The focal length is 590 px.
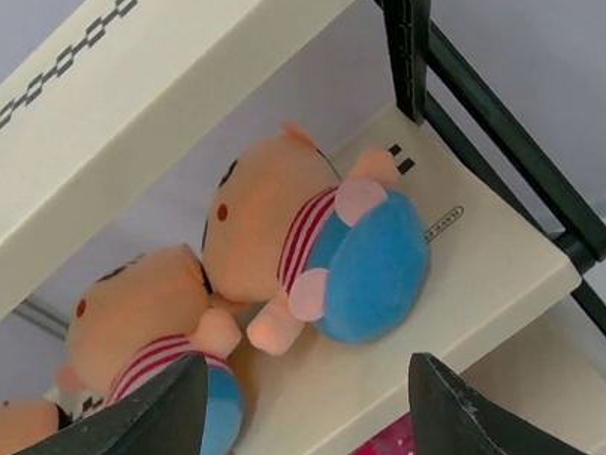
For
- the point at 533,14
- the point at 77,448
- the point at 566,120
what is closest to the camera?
the point at 77,448

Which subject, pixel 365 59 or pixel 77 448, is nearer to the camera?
pixel 77 448

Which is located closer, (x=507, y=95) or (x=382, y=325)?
(x=382, y=325)

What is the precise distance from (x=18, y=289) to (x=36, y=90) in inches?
6.43

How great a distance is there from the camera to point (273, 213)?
1.189 ft

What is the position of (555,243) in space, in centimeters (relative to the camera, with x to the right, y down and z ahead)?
(14.1, 0.9, 32.2)

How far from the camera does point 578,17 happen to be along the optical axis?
46.8 centimetres

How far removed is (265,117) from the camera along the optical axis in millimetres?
613

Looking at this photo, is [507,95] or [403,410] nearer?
[403,410]

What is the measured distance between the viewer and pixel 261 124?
620mm

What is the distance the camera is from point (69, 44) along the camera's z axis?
1.190ft

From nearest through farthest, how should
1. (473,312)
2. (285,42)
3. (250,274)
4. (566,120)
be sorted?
(285,42) → (473,312) → (250,274) → (566,120)

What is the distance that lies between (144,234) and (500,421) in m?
0.731

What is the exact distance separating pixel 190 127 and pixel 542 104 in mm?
420

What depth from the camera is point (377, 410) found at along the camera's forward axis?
321mm

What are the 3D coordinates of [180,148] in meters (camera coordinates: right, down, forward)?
(-0.043, -0.027, 0.211)

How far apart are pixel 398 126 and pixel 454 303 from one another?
7.44 inches

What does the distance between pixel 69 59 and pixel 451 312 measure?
257 mm

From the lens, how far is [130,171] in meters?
0.211

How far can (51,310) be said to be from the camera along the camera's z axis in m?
0.936

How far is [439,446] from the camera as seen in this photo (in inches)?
4.29

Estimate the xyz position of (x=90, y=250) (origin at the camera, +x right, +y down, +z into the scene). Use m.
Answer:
(-0.297, 0.033, 0.829)

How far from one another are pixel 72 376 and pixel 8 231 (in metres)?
0.237
